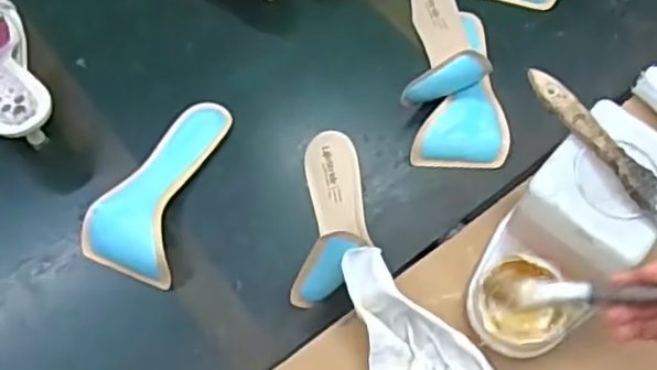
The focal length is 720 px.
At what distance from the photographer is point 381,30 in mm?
769

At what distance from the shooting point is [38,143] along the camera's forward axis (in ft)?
2.362

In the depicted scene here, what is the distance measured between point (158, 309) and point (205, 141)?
6.56 inches

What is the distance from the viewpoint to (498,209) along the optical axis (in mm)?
627

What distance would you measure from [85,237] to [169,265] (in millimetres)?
85

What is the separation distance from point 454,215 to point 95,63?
0.407 m

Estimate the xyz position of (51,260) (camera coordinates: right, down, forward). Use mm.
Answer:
(-247, 67, 661)

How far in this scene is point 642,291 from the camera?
396 millimetres

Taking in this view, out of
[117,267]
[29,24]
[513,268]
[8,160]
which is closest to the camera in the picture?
[513,268]

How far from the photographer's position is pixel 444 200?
672 mm

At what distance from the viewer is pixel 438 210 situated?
0.669 meters

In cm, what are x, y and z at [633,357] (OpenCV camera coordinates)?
(24.3, 13.8, 56.4)

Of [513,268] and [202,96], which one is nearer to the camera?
[513,268]

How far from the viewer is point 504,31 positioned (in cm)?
75.5

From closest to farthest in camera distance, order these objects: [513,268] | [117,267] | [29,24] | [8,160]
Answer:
1. [513,268]
2. [117,267]
3. [8,160]
4. [29,24]

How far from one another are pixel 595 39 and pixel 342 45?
0.274m

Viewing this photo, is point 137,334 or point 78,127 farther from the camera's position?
point 78,127

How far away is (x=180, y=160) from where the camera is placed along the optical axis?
0.686 m

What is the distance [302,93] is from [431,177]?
0.165 m

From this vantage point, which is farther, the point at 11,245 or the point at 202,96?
the point at 202,96

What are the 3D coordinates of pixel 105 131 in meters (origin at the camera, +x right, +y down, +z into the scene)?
(-0.223, -0.054, 0.734)

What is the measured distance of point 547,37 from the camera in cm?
75.2
